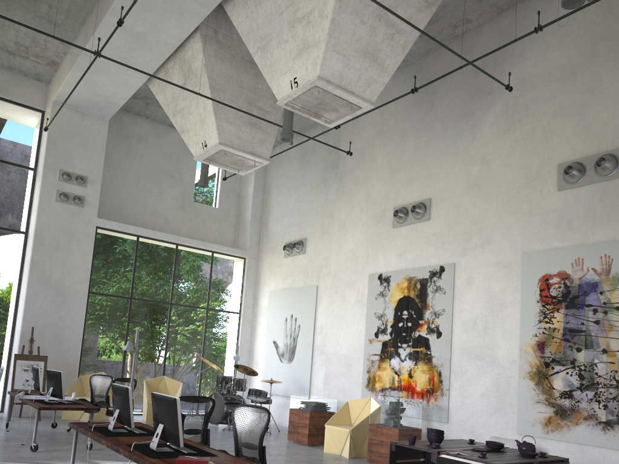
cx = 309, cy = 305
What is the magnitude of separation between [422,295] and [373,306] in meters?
1.40

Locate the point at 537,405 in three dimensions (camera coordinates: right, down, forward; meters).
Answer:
(3.63, 1.60, 8.48)

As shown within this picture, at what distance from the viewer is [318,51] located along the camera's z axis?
783cm

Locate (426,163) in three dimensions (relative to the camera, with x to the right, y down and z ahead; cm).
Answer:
(244, -297, 1108)

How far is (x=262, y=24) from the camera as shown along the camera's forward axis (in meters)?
8.73

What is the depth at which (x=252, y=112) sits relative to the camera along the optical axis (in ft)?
35.3

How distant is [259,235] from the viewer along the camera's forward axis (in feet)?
55.4

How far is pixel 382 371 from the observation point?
11.3 metres

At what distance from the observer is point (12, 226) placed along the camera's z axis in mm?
29879

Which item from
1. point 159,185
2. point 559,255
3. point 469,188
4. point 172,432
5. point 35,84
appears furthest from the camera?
point 159,185

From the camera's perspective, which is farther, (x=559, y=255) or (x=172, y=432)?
(x=559, y=255)

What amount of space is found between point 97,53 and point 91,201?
5753mm

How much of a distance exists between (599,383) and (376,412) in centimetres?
3623

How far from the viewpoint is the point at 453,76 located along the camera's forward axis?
35.4 ft

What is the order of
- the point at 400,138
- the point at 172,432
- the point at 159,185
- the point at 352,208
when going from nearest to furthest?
the point at 172,432 < the point at 400,138 < the point at 352,208 < the point at 159,185

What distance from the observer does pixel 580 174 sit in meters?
8.32

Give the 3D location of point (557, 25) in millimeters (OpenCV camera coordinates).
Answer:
(4248, -4808, 9089)

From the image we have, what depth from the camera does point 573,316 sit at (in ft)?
26.9

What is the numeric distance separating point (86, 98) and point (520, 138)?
10149 mm

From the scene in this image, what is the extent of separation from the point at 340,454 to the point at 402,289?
3594mm

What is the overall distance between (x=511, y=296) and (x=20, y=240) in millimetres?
23718

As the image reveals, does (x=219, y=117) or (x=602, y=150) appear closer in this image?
(x=602, y=150)
